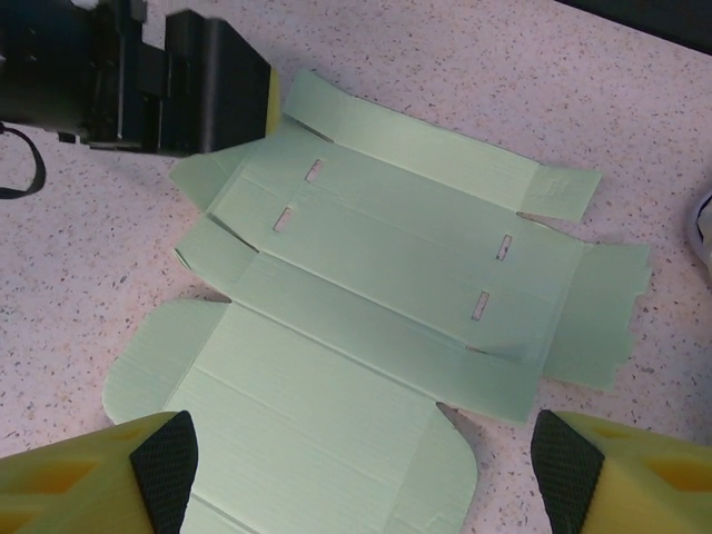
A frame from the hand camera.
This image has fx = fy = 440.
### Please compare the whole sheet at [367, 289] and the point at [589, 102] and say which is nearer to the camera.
the whole sheet at [367, 289]

